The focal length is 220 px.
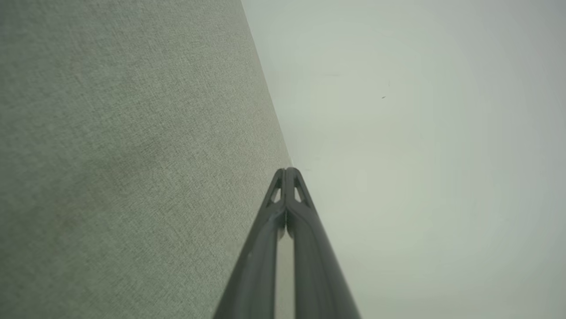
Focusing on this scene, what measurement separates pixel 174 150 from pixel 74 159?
71 millimetres

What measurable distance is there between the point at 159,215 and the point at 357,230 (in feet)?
2.486

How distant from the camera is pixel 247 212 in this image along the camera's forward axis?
27.7 cm

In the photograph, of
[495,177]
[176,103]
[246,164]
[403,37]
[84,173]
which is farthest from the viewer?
[495,177]

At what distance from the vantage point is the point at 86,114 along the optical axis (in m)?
0.126

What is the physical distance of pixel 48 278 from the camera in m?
0.101

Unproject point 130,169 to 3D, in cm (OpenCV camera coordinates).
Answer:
(-10.6, 0.1, 14.6)

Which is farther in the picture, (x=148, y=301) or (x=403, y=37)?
(x=403, y=37)

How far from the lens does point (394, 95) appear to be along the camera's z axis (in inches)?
22.27

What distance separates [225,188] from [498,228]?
3.184 ft

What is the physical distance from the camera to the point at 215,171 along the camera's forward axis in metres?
0.231

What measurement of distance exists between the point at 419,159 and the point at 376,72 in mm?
295

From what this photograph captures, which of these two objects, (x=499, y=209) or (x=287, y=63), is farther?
(x=499, y=209)

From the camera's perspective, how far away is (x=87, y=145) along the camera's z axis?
12.4 centimetres

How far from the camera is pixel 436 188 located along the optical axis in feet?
2.225

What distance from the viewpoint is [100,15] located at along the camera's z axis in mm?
141

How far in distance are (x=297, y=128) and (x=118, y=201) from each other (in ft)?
1.768

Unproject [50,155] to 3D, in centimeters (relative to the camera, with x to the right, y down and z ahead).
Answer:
(-12.4, -0.7, 10.8)

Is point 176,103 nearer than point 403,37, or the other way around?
point 176,103

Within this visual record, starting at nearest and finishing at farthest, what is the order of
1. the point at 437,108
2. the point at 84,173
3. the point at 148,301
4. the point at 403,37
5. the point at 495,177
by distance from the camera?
the point at 84,173
the point at 148,301
the point at 403,37
the point at 437,108
the point at 495,177

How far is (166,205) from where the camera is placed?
0.168 meters

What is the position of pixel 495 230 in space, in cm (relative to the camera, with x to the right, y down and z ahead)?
(75.5, 21.8, 72.1)

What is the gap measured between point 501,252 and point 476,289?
8.26 inches
